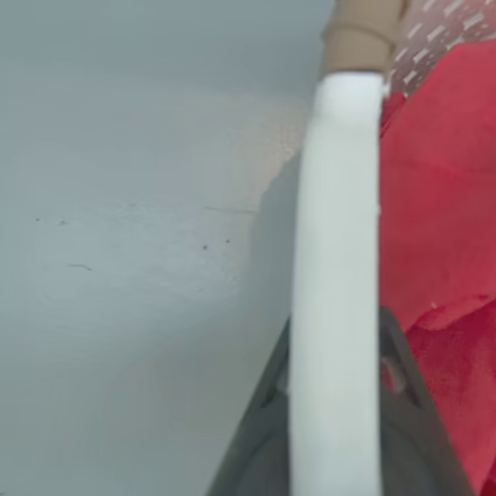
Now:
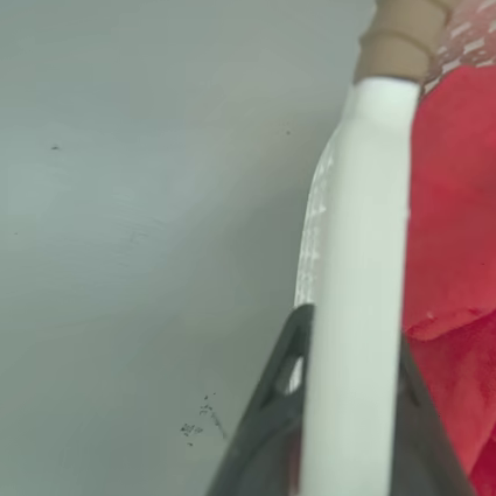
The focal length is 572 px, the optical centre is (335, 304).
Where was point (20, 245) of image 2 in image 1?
out of view
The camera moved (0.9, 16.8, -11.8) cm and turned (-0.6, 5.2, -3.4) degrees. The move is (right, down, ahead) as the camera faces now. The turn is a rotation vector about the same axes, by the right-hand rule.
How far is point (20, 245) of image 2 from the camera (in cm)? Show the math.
Match in image 1: out of view, so can't triangulate
Depth ≈ 27.2 cm
